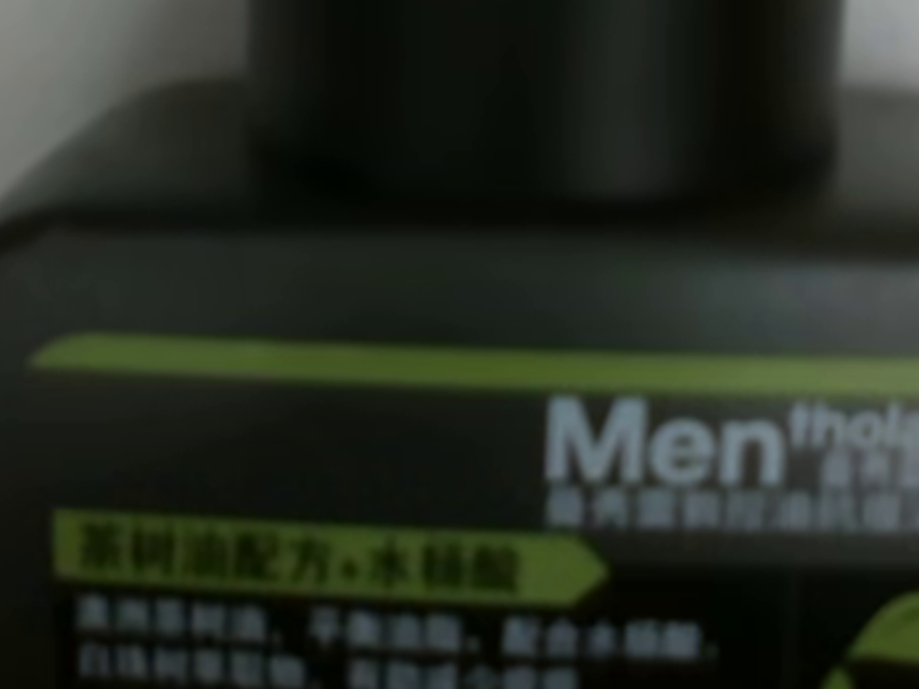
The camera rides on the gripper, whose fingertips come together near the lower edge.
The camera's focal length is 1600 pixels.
Input: From where the fingers are now, what move reaches the flat dark-green bottle seen at <553, 497>? Give all three directions. I need it in m. Count right and down and forward as positive.
Output: +0.001, -0.039, -0.040
